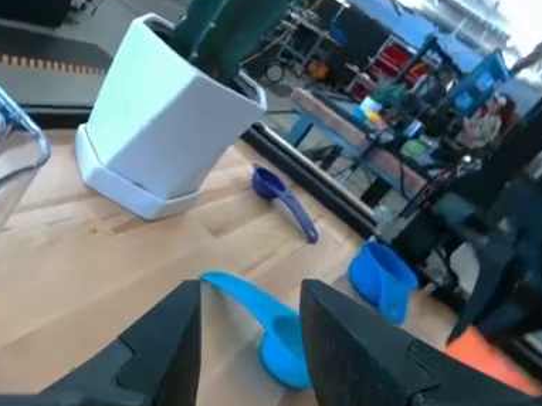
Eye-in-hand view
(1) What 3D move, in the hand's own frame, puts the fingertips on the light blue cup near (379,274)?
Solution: right 0.173 m, down 0.175 m, forward 0.368 m
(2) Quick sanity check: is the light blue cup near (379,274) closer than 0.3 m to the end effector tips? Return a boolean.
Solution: false
